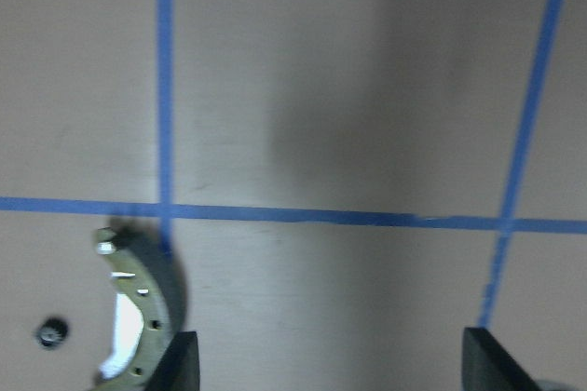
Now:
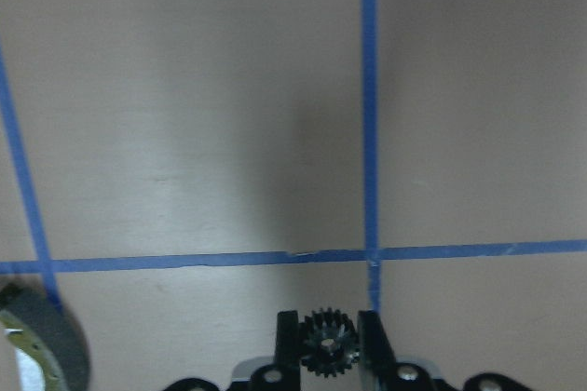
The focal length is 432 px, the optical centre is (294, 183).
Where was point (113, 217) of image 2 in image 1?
[240, 163]
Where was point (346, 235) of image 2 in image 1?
[480, 202]
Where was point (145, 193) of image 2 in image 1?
[277, 139]
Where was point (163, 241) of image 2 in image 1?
[287, 193]
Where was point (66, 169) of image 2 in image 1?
[199, 109]
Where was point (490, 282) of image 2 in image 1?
out of view
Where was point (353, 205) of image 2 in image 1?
[493, 169]
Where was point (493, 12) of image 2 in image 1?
out of view
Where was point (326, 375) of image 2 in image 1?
on the gripper
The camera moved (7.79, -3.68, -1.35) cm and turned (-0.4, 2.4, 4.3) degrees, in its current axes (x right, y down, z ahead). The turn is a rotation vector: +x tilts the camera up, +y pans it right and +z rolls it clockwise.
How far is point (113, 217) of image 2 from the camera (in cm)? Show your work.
In image 1: (240, 163)
Lens distortion: small
Without the rotation = (240, 163) rotated by (0.4, -2.4, -4.3) degrees = (220, 165)
Parallax in x = 220 - 113 = 107 px
Pixels from centre = 220 - 294 = -74 px
Depth = (focal length * move right - pixels from centre * move ahead) / parallax = (432 * 7.79 - (-74) * (-1.35)) / 107 = (3365.28 - 99.9) / 107 = 3265.38 / 107 = 30.5 cm
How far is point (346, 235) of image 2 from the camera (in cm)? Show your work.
In image 1: (480, 202)
Lens distortion: small
Without the rotation = (480, 202) rotated by (0.4, -2.4, -4.3) degrees = (460, 186)
Parallax in x = 460 - 346 = 114 px
Pixels from centre = 460 - 294 = 166 px
Depth = (focal length * move right - pixels from centre * move ahead) / parallax = (432 * 7.79 - 166 * (-1.35)) / 114 = (3365.28 - (-224.1)) / 114 = 3589.38 / 114 = 31.5 cm
